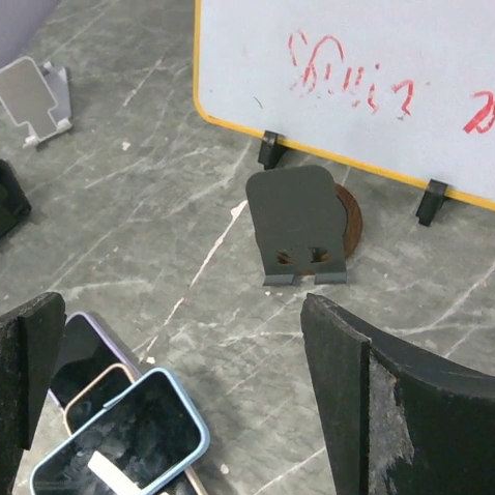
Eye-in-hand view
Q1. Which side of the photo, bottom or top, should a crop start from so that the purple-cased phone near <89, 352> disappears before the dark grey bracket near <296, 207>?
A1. bottom

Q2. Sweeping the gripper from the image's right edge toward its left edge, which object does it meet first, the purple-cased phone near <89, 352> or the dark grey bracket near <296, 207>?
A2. the dark grey bracket

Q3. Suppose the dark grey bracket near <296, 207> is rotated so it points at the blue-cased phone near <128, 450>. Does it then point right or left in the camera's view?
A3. left

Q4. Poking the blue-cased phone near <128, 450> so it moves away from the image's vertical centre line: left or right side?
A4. right

